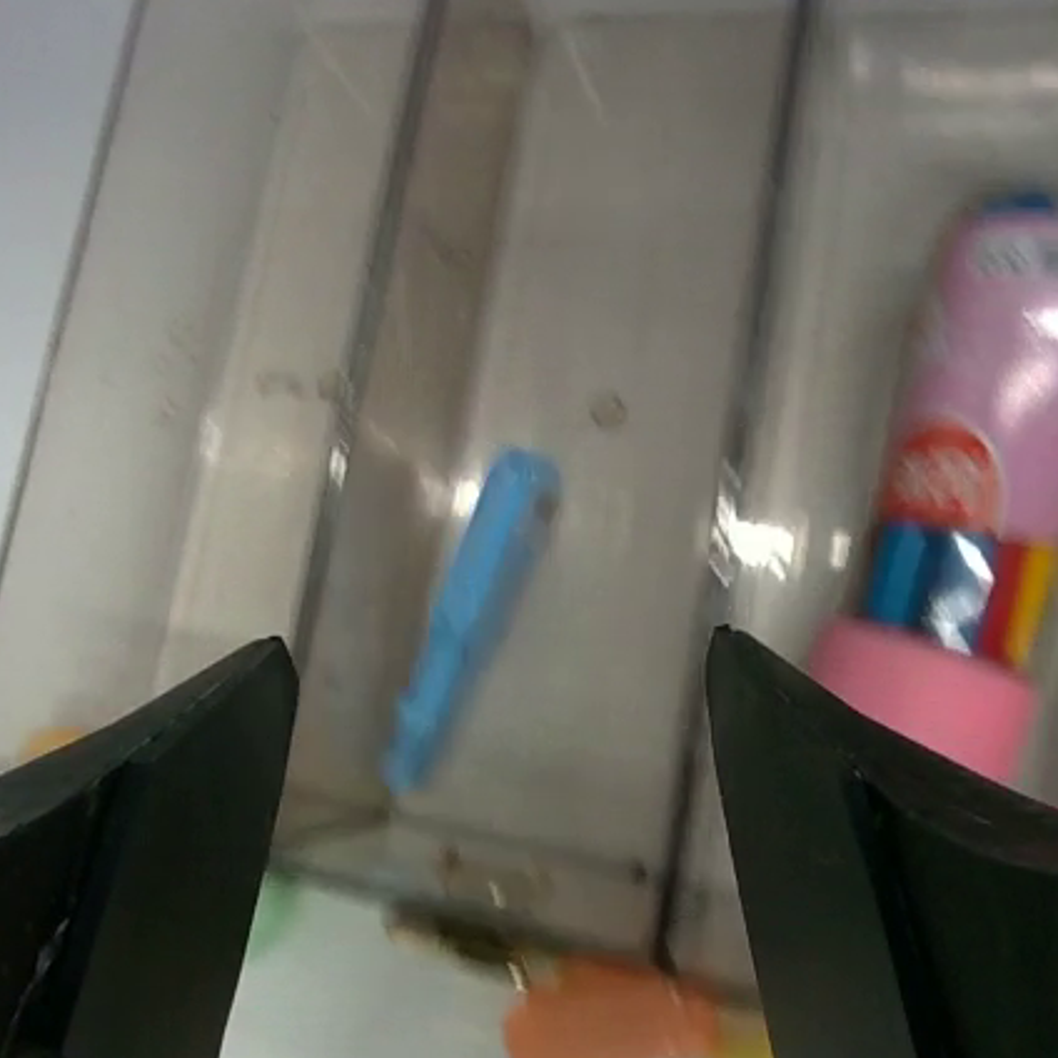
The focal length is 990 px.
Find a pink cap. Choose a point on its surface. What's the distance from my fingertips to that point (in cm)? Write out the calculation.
Where the fingertips would meet: at (499, 661), depth: about 14.9 cm
Pink cap: at (964, 707), depth: about 18.0 cm
Forward = object depth - fingertip depth = 18.0 - 14.9 = 3.1 cm
Right of the fingertips: about 8.4 cm
Down from the fingertips: about 1.3 cm
Straight-line distance = sqrt(forward^2 + right^2 + down^2) = sqrt(3.1^2 + 8.4^2 + 1.3^2) = 9.0 cm
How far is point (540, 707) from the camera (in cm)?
24.1
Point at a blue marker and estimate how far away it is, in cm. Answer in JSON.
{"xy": [505, 540], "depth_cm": 22.9}
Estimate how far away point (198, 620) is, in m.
0.269
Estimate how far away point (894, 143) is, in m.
0.244
